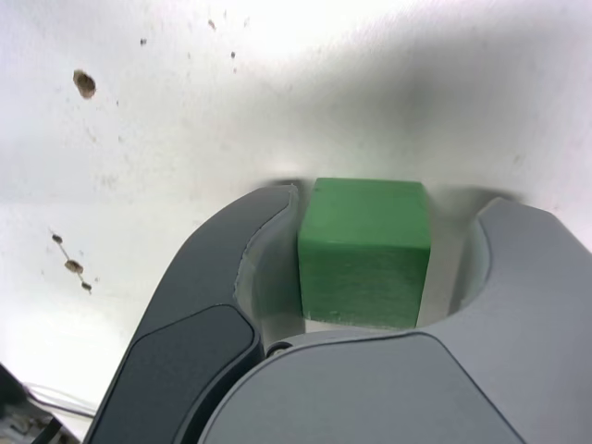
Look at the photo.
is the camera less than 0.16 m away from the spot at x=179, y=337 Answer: Yes.
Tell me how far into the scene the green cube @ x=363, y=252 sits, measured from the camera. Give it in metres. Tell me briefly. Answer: About 0.110 m.
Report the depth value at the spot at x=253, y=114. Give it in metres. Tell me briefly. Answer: Looks like 0.134 m.
